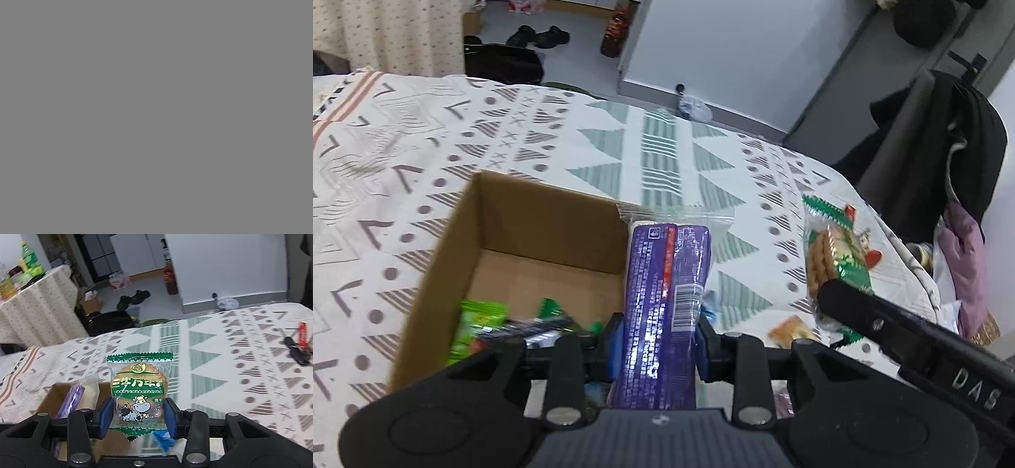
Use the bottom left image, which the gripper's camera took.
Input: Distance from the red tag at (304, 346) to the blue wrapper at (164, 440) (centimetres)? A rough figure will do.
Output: 37 cm
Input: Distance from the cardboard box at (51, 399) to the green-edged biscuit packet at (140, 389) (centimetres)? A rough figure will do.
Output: 29 cm
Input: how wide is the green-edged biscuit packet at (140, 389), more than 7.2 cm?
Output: no
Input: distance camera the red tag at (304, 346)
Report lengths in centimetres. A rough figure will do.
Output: 33 cm
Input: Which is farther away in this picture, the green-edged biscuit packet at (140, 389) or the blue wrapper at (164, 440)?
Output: the blue wrapper
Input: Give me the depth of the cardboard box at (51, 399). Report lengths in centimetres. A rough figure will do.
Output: 36 cm
